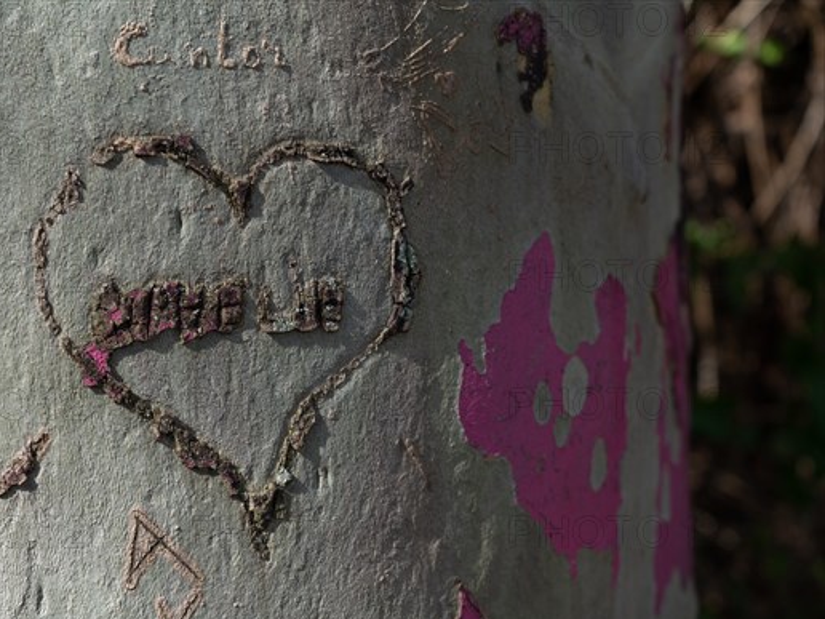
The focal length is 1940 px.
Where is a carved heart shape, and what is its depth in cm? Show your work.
Pixel: (224, 309)
Edges: (163, 443), (298, 143)
Span in the image = √((298 - 163)² + (443 - 143)²) = 329 px
Actual span ≈ 16.0 cm
Depth = focal length · actual span / span in the image = 1940 · 16.0 / 329 = 94.3 cm
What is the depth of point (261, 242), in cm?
94.7
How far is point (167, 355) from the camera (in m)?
0.941
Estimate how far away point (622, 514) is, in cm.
109.2
